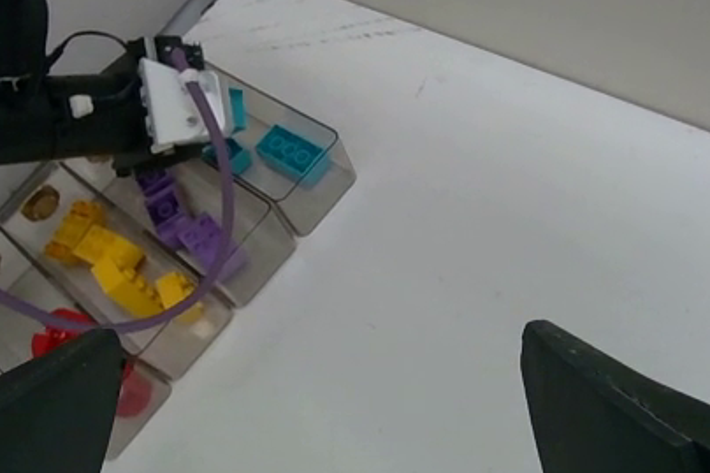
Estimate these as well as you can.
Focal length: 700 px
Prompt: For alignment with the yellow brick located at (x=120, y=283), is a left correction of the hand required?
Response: yes

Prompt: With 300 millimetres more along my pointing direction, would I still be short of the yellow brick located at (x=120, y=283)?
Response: no

